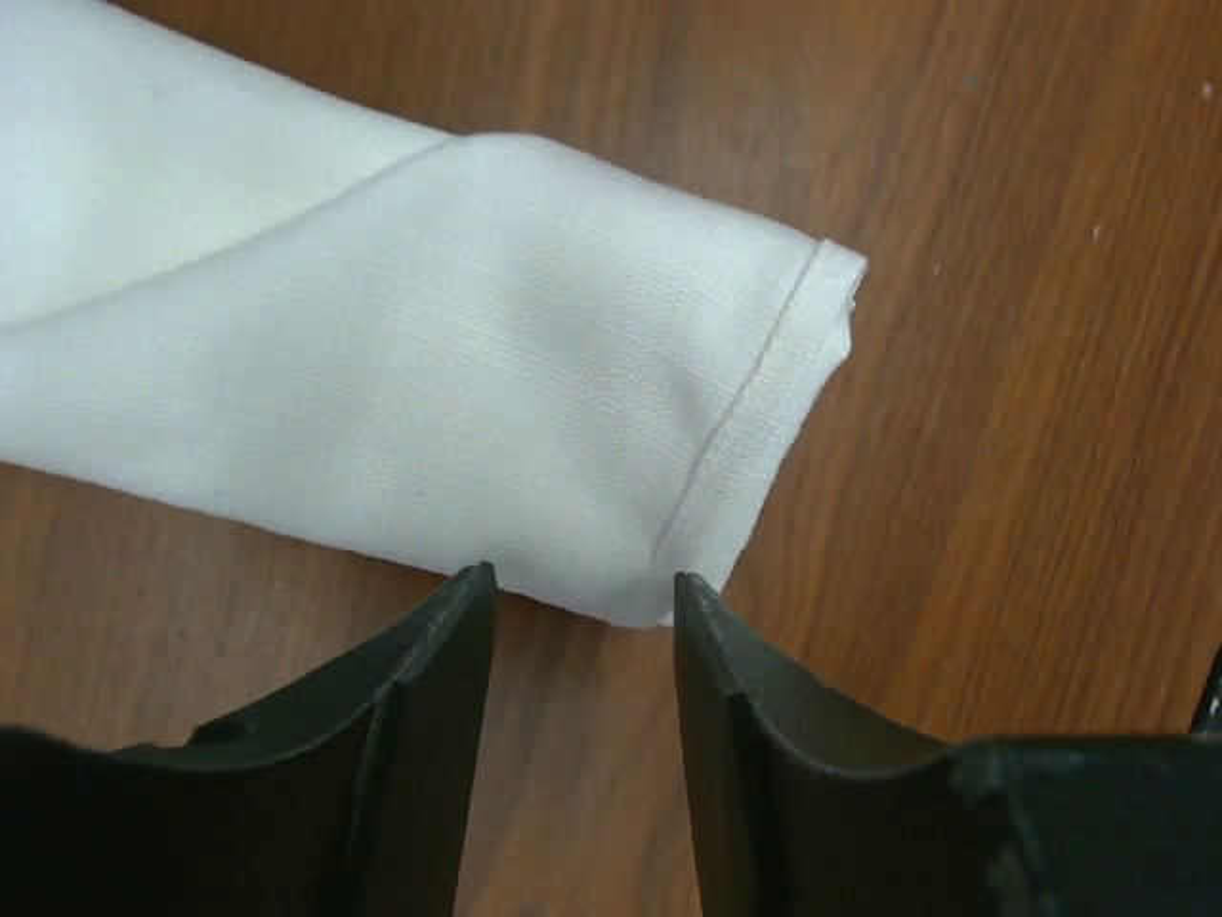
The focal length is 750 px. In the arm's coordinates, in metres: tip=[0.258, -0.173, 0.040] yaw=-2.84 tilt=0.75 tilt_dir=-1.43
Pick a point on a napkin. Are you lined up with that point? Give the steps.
Napkin: at (302, 314)
Where the gripper would land if it went straight down: (579, 580)
Offset right in the image ≈ -0.052 m
Offset up in the image ≈ 0.053 m
Image right, in the arm's axes = (cos(yaw), sin(yaw)) = (cos(-2.84), sin(-2.84)) = (-0.955, -0.297)
Image up, in the arm's axes = (-sin(yaw), cos(yaw)) = (0.297, -0.955)
Move = offset right * image right + offset up * image up = -0.052 * (-0.955, -0.297) + 0.053 * (0.297, -0.955) = (0.065, -0.035) m
Target = tip + move = (0.258, -0.173) + (0.065, -0.035) = (0.323, -0.208) m
Length of the move = sqrt(0.065^2 + (-0.035)^2) = 0.074 m
Lined up (within 0.02 m)? 0.074 >= 0.02, so no
